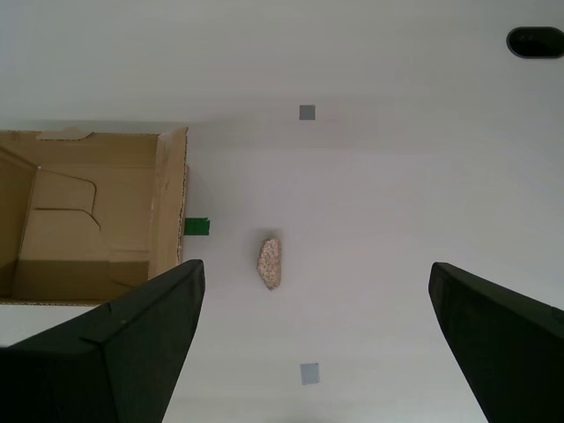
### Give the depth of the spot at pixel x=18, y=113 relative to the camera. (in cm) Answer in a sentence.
The spot at pixel x=18, y=113 sits 53.4 cm from the camera.

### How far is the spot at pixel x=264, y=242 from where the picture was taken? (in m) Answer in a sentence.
Seen from the camera, the spot at pixel x=264, y=242 lies at a depth of 0.483 m.

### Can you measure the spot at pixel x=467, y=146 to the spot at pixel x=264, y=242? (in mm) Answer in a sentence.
The straight-line distance between the spot at pixel x=467, y=146 and the spot at pixel x=264, y=242 is 338 mm.

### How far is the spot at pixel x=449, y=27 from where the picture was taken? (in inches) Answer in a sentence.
The range from the camera to the spot at pixel x=449, y=27 is 22.3 in.

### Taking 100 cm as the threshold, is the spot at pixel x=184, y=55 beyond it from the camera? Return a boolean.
False

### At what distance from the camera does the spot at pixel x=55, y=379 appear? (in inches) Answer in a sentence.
Relative to the camera, the spot at pixel x=55, y=379 sits at a depth of 1.9 in.

